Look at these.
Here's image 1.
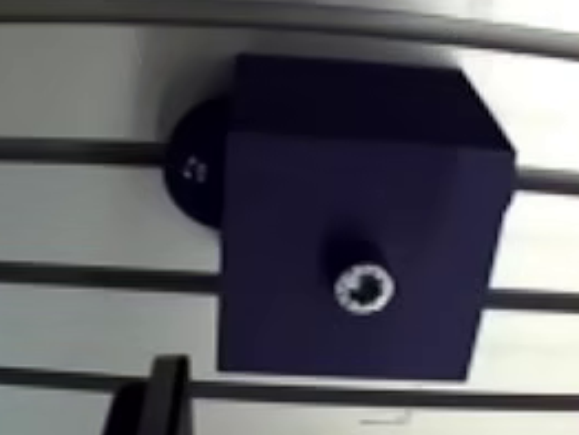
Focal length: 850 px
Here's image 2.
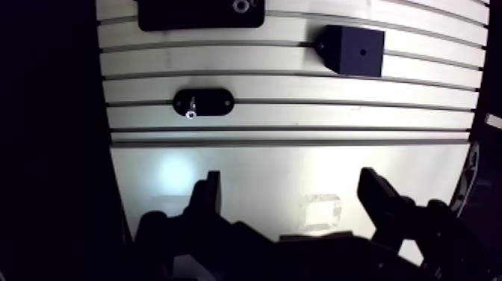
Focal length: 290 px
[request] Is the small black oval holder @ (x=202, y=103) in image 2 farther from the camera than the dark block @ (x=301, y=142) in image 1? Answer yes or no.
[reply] yes
